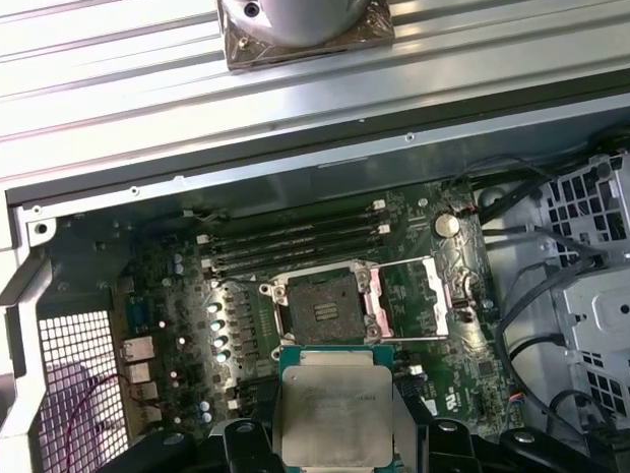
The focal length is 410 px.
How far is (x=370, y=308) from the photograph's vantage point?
32.9cm

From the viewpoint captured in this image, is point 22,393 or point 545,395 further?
point 545,395

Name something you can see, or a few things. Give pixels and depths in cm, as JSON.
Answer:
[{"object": "contact field", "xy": [326, 309], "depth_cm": 33.4}, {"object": "cpu", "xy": [334, 412], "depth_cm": 15.4}]

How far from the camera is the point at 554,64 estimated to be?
369 mm

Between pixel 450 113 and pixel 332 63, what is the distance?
21.5cm

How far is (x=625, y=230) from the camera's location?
0.874 feet

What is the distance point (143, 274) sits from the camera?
1.124 ft

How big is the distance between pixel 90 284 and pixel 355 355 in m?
0.20

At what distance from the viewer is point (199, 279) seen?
341 millimetres

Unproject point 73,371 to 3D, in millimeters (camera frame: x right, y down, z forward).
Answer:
(-152, 85, 250)

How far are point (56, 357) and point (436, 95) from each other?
0.36m

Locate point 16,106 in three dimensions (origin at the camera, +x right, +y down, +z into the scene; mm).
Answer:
(-280, -122, 375)

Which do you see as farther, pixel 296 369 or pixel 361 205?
pixel 361 205

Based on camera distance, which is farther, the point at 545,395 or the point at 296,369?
the point at 545,395

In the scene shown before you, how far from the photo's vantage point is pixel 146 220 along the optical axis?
29.1 centimetres

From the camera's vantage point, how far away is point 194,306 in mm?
339

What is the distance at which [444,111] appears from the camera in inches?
7.82

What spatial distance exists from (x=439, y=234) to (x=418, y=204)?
0.101 ft
